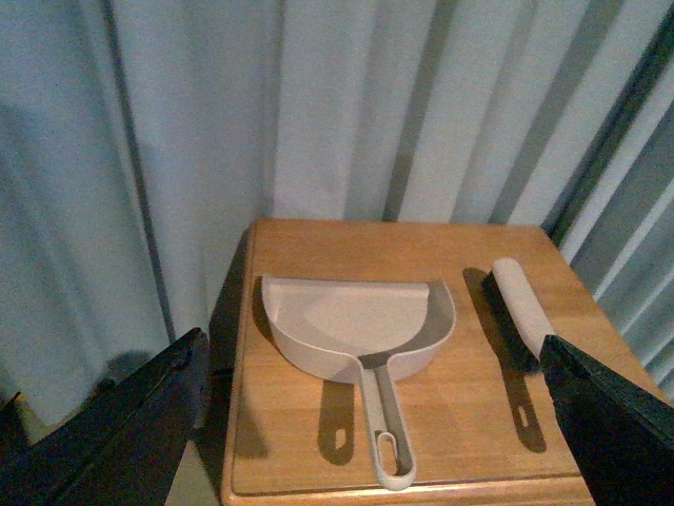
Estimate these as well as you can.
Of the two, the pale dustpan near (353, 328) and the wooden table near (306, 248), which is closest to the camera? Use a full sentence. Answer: Of the pale dustpan near (353, 328) and the wooden table near (306, 248), the shallower in depth is the pale dustpan.
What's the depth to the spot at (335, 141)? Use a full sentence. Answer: In camera coordinates, the spot at (335, 141) has a depth of 22.5in.
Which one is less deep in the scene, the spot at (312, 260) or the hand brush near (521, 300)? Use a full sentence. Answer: Looking at the spot at (312, 260) and the hand brush near (521, 300), what sits nearer the lens is the hand brush near (521, 300).
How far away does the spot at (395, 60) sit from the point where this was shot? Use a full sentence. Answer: The range from the camera to the spot at (395, 60) is 20.5in.
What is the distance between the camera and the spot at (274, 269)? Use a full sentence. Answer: The distance from the camera to the spot at (274, 269) is 22.9in.
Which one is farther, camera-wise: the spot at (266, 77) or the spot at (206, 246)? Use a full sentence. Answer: Of the spot at (266, 77) and the spot at (206, 246), the camera is farther from the spot at (206, 246).
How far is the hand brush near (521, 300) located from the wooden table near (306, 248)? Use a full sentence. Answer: The distance of the hand brush near (521, 300) from the wooden table near (306, 248) is about 11.7in.
